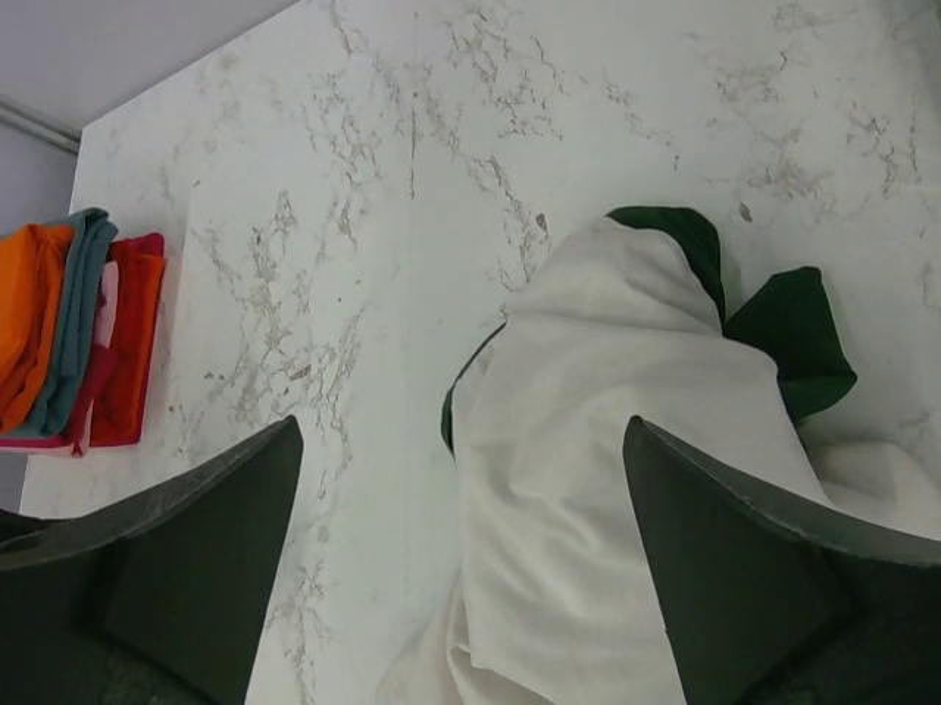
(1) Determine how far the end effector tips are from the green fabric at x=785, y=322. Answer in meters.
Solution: about 0.214 meters
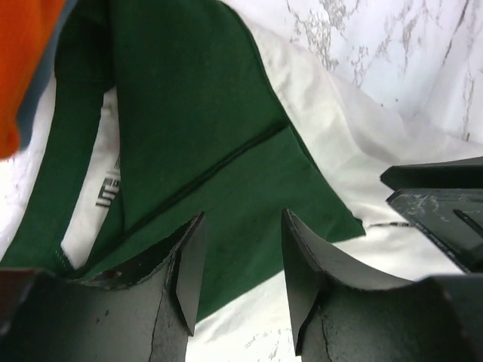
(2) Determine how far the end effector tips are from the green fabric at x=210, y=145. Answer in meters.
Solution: about 0.077 meters
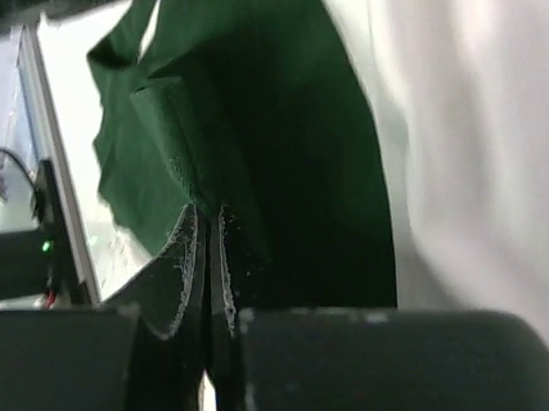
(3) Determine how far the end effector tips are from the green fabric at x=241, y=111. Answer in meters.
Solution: about 0.057 meters
